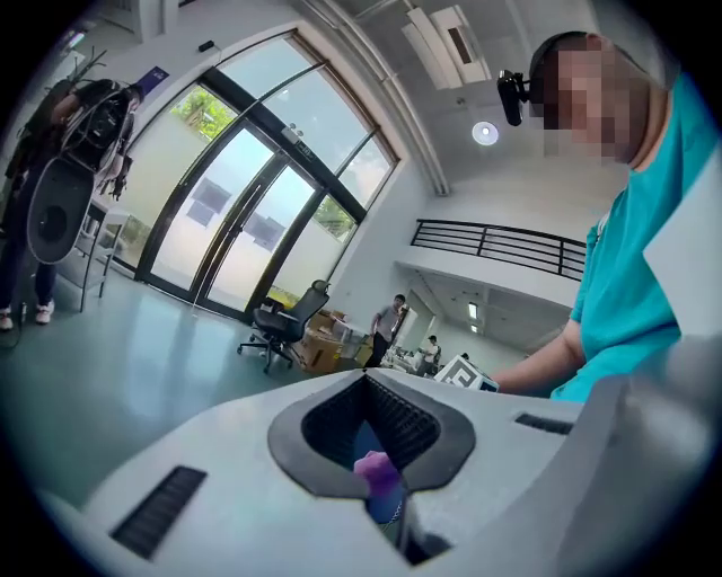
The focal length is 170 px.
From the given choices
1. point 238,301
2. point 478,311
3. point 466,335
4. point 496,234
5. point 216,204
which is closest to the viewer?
point 216,204

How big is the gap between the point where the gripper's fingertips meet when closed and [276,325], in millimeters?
1889

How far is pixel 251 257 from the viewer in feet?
7.167

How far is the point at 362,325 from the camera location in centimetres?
375.4

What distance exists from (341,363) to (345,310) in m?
1.005

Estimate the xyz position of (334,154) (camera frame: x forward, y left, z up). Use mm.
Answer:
(2548, 484, 2325)

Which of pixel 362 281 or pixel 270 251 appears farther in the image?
pixel 362 281

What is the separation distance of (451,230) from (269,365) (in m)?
4.121

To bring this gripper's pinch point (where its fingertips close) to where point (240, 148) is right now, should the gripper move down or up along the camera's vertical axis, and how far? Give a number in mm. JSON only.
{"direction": "up", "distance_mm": 1902}

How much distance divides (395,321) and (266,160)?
326.3cm

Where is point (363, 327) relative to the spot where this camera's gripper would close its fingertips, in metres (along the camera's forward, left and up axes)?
(3.700, -0.033, -0.871)

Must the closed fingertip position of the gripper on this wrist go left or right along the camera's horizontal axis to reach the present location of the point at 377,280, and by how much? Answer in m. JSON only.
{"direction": "right", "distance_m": 0.322}

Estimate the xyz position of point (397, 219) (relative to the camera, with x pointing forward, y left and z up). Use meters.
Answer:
(3.565, -0.782, 1.490)

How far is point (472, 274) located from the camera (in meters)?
2.797

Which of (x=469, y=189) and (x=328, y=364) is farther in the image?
(x=469, y=189)

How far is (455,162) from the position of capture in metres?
3.918

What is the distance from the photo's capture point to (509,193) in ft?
9.493

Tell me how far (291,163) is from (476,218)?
147.99 inches

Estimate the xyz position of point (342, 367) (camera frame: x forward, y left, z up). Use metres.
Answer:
(2.633, 0.321, -1.333)

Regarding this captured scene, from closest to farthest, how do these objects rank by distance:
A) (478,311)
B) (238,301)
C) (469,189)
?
(238,301) < (469,189) < (478,311)

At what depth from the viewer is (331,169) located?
2.601m

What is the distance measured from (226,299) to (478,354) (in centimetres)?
764.9

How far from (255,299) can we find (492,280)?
3.888 metres

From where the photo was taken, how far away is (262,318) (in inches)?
68.34

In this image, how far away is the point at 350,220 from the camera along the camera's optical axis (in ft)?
10.452

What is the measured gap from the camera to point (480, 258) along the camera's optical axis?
2809 millimetres

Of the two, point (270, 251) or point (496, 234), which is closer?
point (270, 251)
